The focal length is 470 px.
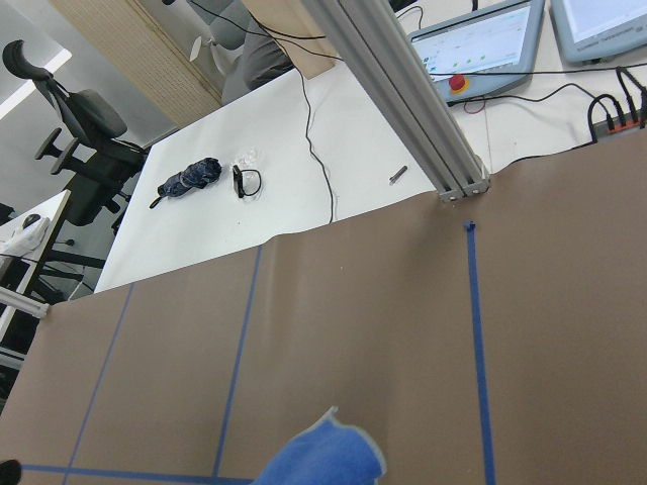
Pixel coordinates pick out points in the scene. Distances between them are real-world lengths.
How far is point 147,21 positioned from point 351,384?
242.6cm

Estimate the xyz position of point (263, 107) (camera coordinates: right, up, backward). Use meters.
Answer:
(-0.179, 0.390, -1.366)

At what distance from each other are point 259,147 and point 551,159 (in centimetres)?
82.8

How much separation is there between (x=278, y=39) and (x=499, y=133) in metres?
0.656

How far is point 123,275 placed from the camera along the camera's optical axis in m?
1.358

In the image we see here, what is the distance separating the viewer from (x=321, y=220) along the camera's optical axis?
3.216 ft

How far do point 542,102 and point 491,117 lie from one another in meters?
0.086

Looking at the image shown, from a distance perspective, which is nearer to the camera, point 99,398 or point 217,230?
point 99,398

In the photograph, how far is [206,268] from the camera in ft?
3.126

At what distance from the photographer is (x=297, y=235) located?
835 mm

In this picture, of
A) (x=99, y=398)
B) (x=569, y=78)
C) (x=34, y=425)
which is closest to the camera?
(x=569, y=78)

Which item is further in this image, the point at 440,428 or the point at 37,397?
the point at 37,397

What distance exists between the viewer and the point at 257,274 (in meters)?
0.850

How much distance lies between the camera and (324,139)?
1116 mm

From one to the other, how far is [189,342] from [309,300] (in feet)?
0.907

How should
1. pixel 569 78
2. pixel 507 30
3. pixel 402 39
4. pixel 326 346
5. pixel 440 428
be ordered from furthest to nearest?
pixel 507 30 → pixel 569 78 → pixel 326 346 → pixel 440 428 → pixel 402 39

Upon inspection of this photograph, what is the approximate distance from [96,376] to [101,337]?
97 mm

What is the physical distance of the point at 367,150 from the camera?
100.6 cm

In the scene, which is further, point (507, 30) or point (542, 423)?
point (507, 30)

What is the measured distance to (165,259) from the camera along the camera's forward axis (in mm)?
1272

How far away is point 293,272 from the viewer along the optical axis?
2.610ft

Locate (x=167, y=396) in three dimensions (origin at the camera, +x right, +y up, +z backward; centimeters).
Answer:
(-28.0, -27.7, -83.0)

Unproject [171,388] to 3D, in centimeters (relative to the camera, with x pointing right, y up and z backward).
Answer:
(-27.3, -26.3, -83.4)
